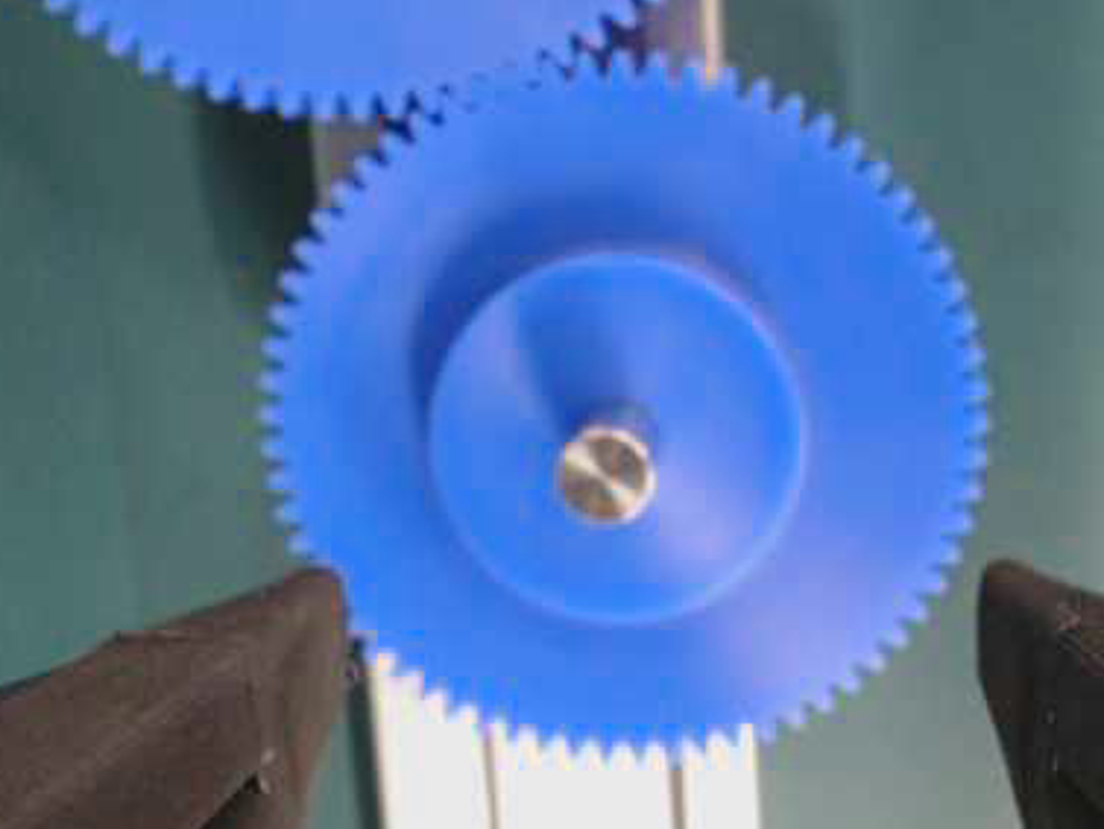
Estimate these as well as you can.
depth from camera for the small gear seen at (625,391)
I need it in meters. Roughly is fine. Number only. 0.25
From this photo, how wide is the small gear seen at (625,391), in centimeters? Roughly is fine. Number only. 10
